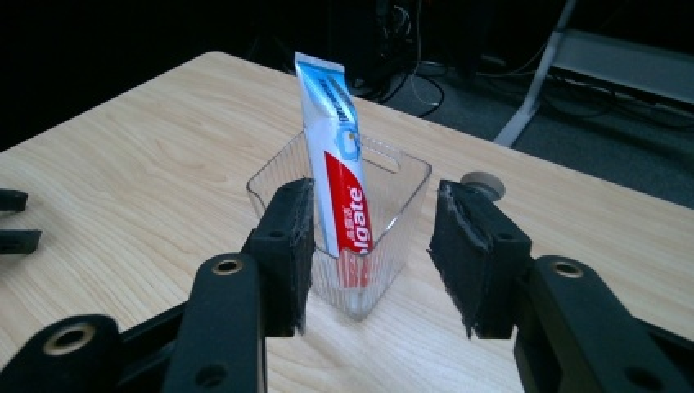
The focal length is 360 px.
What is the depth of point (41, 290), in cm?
32.4
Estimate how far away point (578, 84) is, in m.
1.726
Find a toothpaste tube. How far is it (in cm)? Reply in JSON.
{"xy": [331, 126], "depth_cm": 26.4}
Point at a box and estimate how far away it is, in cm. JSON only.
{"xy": [396, 172], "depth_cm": 28.0}
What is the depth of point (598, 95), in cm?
169.1
